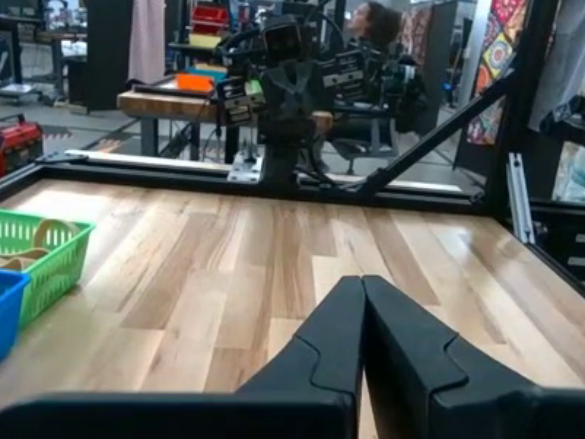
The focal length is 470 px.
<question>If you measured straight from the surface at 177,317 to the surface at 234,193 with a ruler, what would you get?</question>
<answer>14.2 inches.</answer>
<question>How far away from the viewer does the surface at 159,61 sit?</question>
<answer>213.3 inches.</answer>
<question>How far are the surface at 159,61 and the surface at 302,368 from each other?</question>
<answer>230.0 inches.</answer>
